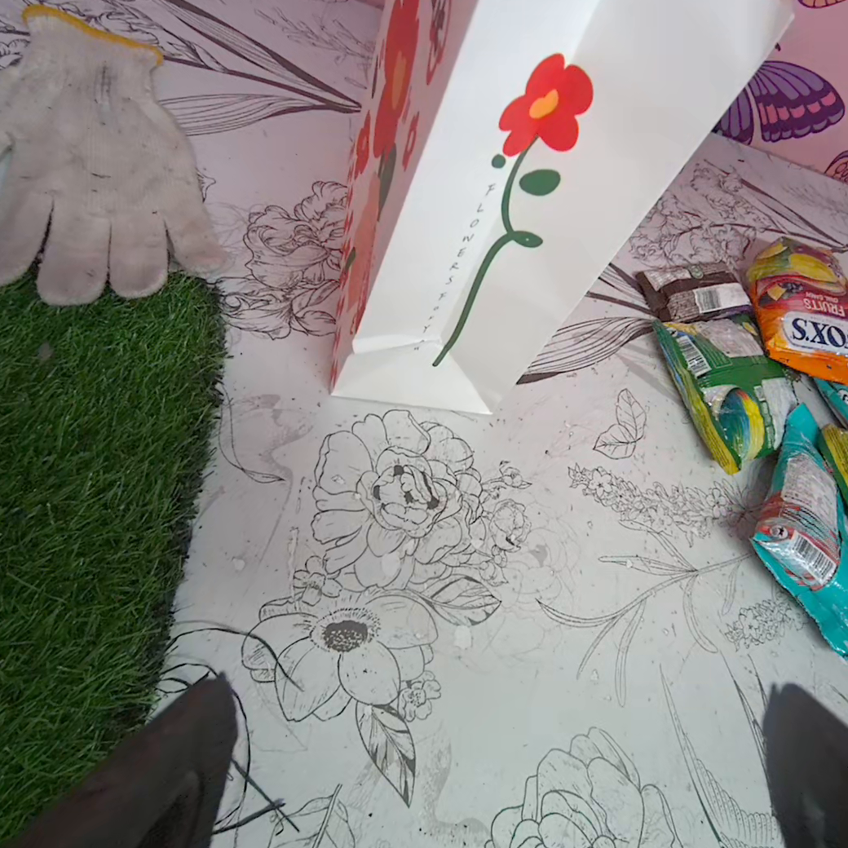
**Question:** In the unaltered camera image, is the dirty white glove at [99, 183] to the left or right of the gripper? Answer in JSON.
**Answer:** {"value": "left"}

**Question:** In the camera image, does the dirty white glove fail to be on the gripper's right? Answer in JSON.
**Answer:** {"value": "yes"}

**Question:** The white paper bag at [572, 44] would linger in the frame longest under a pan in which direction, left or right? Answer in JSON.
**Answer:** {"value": "right"}

